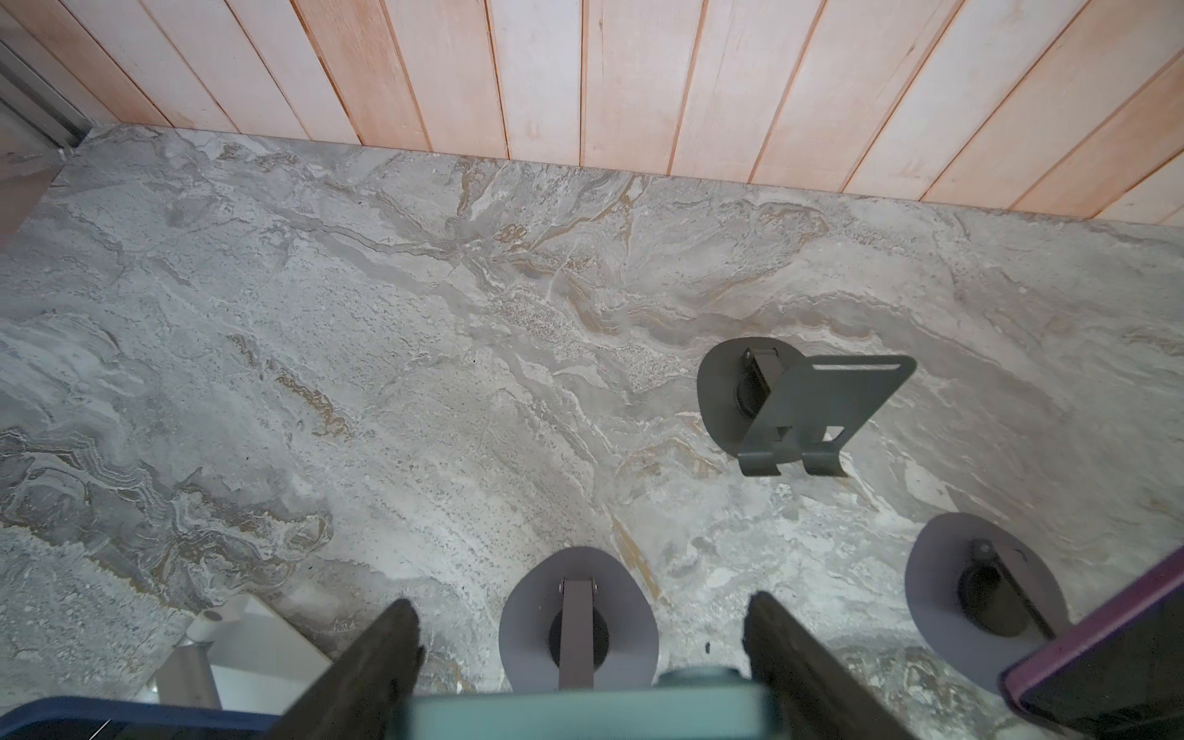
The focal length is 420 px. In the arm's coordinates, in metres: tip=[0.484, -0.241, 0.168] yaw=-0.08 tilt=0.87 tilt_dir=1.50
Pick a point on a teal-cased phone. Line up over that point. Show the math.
Teal-cased phone: pixel (589, 711)
Going straight down, the gripper lands at: (576, 595)
Gap right in the picture ≈ 0.002 m
Gap up in the picture ≈ -0.010 m
Picture right, in the arm's axes = (cos(yaw), sin(yaw)) = (cos(-0.08), sin(-0.08)) = (0.997, -0.080)
Picture up, in the arm's axes = (-sin(yaw), cos(yaw)) = (0.080, 0.997)
Move = gap right × picture right + gap up × picture up = 0.002 × (0.997, -0.080) + (-0.010) × (0.080, 0.997) = (0.001, -0.010) m
New position = tip + move = (0.484, -0.241) + (0.001, -0.010) = (0.485, -0.251) m
Length of the move = √(0.001² + (-0.010)²) = 0.010 m
Lined up to begin with (within 0.02 m)? 0.010 < 0.02, so yes
